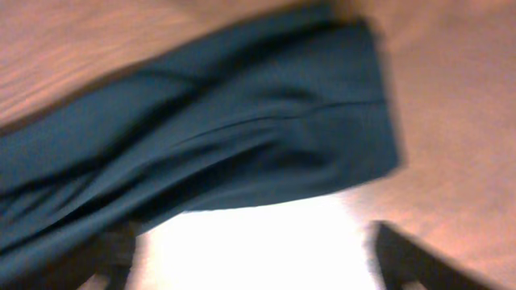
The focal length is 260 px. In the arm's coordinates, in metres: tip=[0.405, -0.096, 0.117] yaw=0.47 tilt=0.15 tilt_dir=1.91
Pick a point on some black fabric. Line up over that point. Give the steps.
Black fabric: pixel (244, 124)
Where the gripper would land: (253, 145)
Error right in the picture ~ -0.008 m
Error up in the picture ~ 0.017 m
Picture right, in the arm's axes = (cos(yaw), sin(yaw)) = (cos(0.47), sin(0.47)) = (0.892, 0.453)
Picture up, in the arm's axes = (-sin(yaw), cos(yaw)) = (-0.453, 0.892)
Move = error right * picture right + error up * picture up = -0.008 * (0.892, 0.453) + 0.017 * (-0.453, 0.892) = (-0.015, 0.012) m
New position = tip + move = (0.405, -0.096) + (-0.015, 0.012) = (0.390, -0.084) m
Distance to move = sqrt((-0.015)**2 + 0.012**2) = 0.019 m
Lined up already (within 0.02 m)? 0.019 < 0.02, so yes
